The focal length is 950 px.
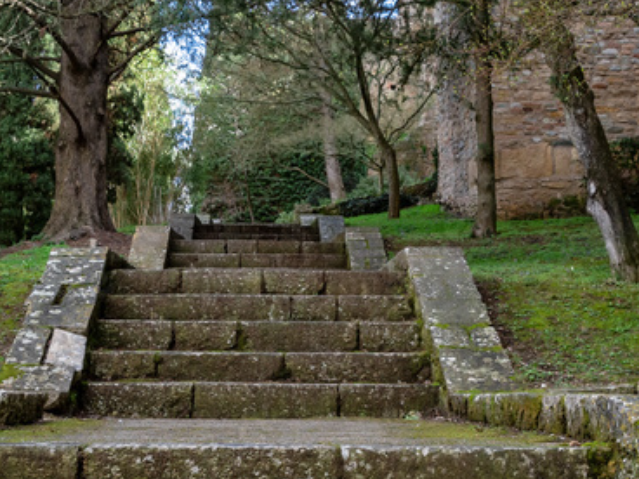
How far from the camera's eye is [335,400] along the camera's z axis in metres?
4.87

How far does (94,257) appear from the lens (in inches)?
263

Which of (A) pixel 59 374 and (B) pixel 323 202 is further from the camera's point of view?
(B) pixel 323 202

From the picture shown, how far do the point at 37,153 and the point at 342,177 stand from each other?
37.1 feet

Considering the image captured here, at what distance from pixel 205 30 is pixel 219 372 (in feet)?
19.2

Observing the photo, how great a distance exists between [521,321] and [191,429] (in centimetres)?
300

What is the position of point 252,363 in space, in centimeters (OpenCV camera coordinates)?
(-38, 70, 532)

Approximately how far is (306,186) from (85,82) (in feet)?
45.9

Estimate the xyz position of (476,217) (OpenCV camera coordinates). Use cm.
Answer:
(188, -25, 1151)

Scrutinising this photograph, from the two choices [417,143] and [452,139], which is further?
[417,143]

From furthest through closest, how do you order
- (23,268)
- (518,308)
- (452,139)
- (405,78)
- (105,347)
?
(452,139) > (405,78) > (23,268) > (518,308) > (105,347)

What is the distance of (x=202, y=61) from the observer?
44.8 ft

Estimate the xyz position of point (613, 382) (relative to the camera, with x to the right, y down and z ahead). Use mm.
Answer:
(1599, 785, 5234)

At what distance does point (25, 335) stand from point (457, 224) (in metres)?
9.07

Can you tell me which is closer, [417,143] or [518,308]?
[518,308]

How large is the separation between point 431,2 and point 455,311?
4901mm

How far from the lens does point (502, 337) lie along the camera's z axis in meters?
6.16

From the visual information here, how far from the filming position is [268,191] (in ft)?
83.8

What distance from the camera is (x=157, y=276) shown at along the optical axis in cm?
676

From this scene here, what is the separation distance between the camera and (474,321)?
5715mm

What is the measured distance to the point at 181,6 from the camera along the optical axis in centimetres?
884

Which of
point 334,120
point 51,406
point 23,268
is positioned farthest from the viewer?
point 334,120

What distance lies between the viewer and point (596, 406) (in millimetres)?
3648
